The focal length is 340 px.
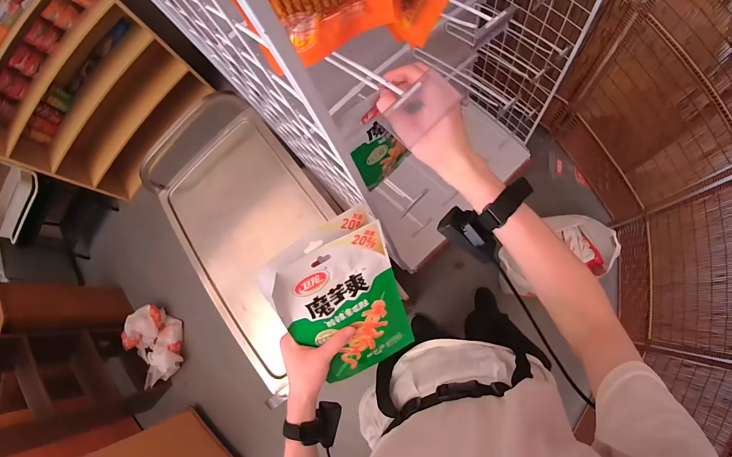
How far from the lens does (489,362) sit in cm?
44.3

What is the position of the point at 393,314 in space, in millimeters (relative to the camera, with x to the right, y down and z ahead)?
(39, 122, 472)

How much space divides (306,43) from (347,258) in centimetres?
23.8

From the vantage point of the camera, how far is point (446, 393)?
0.398 m

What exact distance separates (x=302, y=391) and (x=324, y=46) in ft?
1.325

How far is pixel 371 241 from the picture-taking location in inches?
15.55

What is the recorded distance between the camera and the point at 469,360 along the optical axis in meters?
0.459

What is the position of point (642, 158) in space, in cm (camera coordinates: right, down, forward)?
(93.6, -27.8, 87.0)

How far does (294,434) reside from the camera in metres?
0.394

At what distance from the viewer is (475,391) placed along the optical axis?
38.6cm

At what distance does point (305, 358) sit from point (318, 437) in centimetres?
13.9

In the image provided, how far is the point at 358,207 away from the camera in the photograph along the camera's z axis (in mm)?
415

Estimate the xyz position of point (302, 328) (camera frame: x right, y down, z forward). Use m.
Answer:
(-0.080, 0.125, 0.414)

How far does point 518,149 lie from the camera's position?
1181mm

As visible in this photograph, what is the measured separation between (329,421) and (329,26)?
0.498 m

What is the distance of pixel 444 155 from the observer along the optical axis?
13.49 inches

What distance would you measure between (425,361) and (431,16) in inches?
18.50
